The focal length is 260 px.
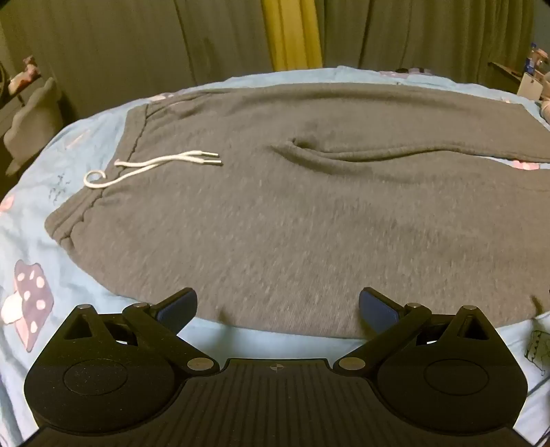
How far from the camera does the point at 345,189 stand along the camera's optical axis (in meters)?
0.253

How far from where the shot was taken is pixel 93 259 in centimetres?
22.9

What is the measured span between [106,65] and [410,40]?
1.678 meters

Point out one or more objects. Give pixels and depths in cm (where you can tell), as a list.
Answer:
- bottle (531, 62)
- light blue patterned bed sheet (69, 275): 23.5 cm
- white drawstring (151, 165): 30.7 cm
- grey chair (34, 117)

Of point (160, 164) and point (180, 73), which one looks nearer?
point (160, 164)

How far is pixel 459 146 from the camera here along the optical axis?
253 mm

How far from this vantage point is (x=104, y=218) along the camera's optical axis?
0.851 feet

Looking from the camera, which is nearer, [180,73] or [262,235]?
[262,235]

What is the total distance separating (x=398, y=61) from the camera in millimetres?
1047

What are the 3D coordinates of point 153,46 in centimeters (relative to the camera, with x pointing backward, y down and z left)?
(-98.2, -96.2, 64.5)

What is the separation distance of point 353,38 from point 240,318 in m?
1.366

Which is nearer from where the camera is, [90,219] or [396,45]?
[90,219]

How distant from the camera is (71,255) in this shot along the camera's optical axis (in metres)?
0.234

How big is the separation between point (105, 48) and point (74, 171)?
1185mm

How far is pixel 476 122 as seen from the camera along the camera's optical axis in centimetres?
26.8

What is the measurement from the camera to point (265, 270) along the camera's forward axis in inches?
8.41

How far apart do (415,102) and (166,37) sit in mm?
1276

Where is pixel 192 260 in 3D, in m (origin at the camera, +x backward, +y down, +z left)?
(-0.225, 0.028, 0.076)
